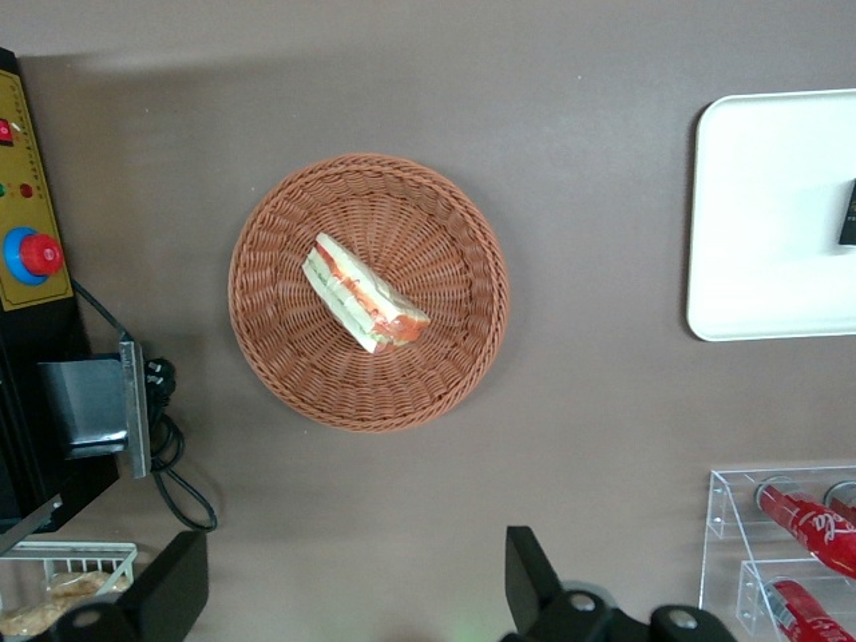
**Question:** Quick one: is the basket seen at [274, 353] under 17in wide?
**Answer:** Yes.

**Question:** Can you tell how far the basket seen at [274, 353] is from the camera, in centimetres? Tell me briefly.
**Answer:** Relative to the camera, the basket seen at [274, 353] sits at a depth of 57cm.

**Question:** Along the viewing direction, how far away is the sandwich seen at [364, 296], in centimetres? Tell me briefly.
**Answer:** The estimated depth of the sandwich seen at [364, 296] from the camera is 49cm.

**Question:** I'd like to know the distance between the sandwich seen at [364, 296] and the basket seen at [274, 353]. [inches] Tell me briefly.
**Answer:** From the sandwich seen at [364, 296] to the basket seen at [274, 353] it is 6in.

